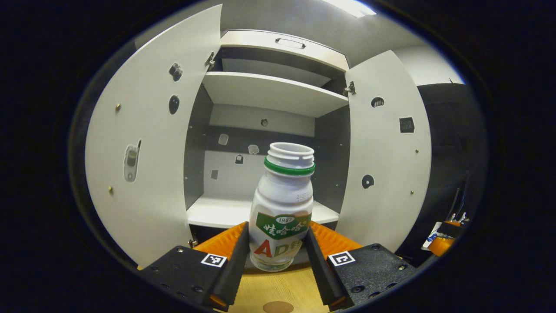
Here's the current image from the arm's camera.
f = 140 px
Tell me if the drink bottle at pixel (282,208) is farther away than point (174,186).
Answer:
No
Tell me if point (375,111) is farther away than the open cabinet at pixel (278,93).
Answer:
No
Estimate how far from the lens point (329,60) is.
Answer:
About 37.4 centimetres from the camera.
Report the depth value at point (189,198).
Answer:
Roughly 33.9 centimetres from the viewpoint.
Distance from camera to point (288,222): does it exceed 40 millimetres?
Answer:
Yes
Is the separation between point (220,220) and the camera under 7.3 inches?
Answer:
No
